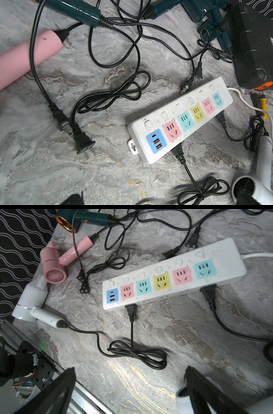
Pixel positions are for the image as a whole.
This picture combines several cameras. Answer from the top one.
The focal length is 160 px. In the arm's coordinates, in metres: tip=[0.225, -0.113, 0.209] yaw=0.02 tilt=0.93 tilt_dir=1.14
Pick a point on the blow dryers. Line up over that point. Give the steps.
Blow dryers: at (68, 5)
Where the gripper would land: (97, 184)
Offset right in the image ≈ -0.086 m
Offset up in the image ≈ 0.265 m
Image right, in the arm's axes = (cos(yaw), sin(yaw)) = (cos(0.02), sin(0.02)) = (1.000, 0.020)
Image up, in the arm's axes = (-sin(yaw), cos(yaw)) = (-0.020, 1.000)
Move = offset right × image right + offset up × image up = -0.086 × (1.000, 0.020) + 0.265 × (-0.020, 1.000) = (-0.091, 0.263) m
Goal = tip + move = (0.225, -0.113) + (-0.091, 0.263) = (0.134, 0.150) m
Distance to move = √((-0.091)² + 0.263²) = 0.278 m
Lined up before the move (within 0.02 m)? 0.278 ≥ 0.02, so no
